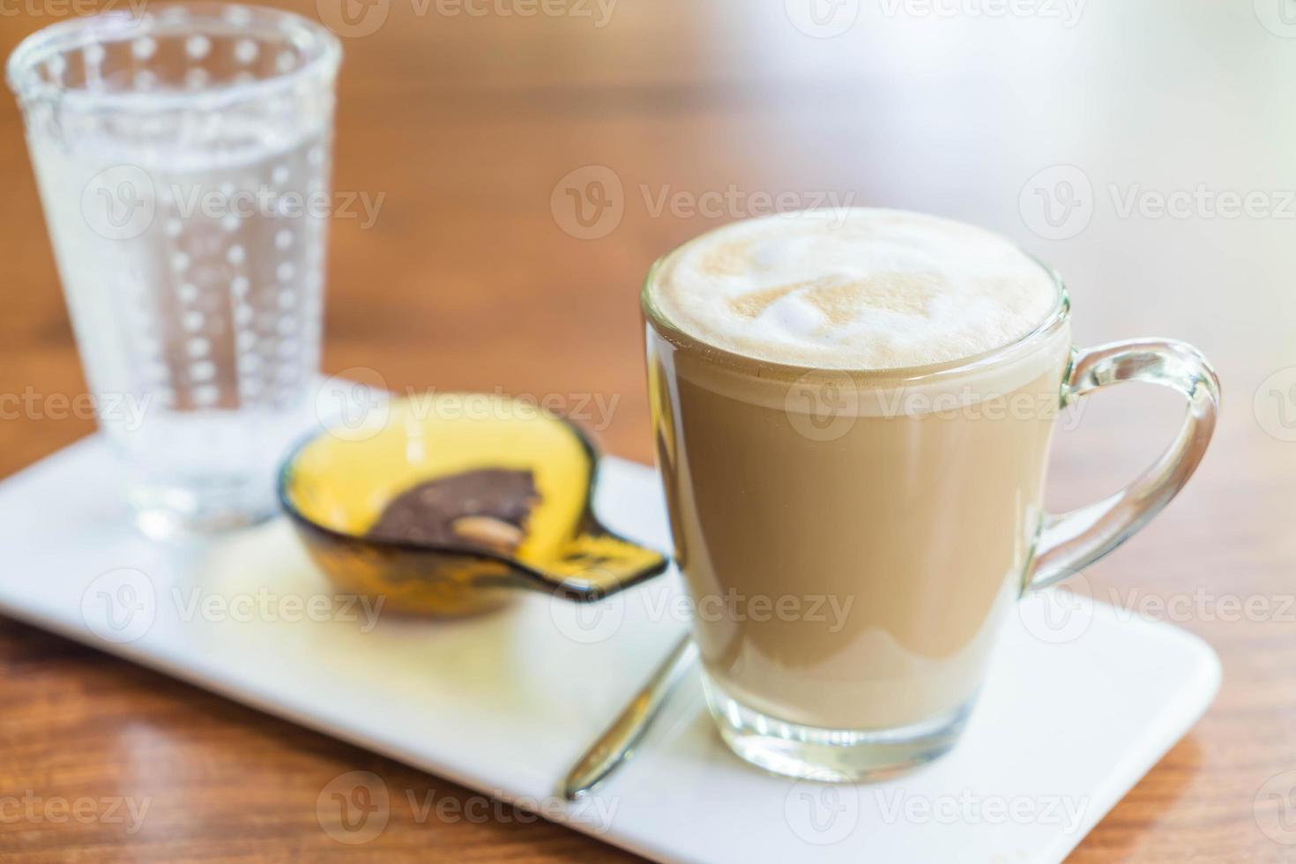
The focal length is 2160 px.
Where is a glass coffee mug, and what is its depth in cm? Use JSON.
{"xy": [879, 525], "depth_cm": 41.3}
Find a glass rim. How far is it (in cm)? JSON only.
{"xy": [873, 375], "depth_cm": 39.3}
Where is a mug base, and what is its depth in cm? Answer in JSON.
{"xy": [832, 744], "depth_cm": 44.2}
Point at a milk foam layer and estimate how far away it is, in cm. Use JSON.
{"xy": [852, 290], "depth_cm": 42.0}
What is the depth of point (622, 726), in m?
0.453
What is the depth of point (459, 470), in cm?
54.2
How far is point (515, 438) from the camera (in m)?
0.545
